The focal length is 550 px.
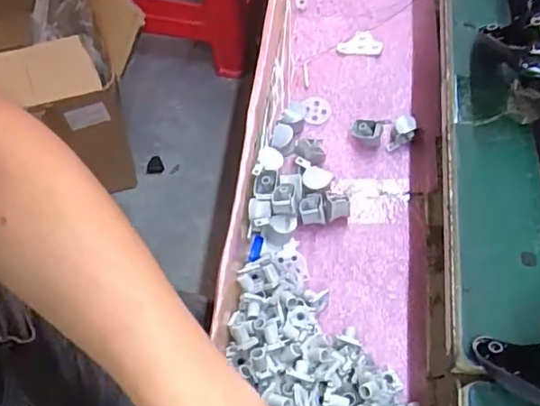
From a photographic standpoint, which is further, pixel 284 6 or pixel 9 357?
pixel 284 6

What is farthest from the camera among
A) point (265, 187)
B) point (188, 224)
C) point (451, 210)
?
point (188, 224)

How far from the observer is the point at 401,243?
45.2 cm

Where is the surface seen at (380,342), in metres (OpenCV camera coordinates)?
(0.085, 0.106, 0.416)

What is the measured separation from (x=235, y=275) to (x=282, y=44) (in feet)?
0.841

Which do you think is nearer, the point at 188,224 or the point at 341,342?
the point at 341,342

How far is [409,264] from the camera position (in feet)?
1.456

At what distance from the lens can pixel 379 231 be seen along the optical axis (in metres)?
0.459

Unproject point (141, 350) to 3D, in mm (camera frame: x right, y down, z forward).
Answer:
(-65, 74, 274)

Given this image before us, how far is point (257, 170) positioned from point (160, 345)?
219mm

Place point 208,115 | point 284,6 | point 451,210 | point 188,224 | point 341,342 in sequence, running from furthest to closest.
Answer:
1. point 208,115
2. point 188,224
3. point 284,6
4. point 341,342
5. point 451,210

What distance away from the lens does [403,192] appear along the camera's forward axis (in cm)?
47.9

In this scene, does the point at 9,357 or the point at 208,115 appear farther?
the point at 208,115

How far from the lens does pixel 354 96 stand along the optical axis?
52.1 cm

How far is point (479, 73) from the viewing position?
1.350 ft

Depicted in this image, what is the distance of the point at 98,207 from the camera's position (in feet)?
1.046

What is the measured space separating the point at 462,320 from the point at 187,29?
1.147 metres

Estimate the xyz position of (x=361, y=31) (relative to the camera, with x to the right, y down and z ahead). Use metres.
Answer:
(0.095, -0.180, 0.571)

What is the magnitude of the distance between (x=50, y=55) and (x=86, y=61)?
0.057 metres

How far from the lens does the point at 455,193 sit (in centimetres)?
36.7

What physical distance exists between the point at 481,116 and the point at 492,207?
2.85 inches

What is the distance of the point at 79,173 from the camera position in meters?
0.325

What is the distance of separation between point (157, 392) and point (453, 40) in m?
0.335
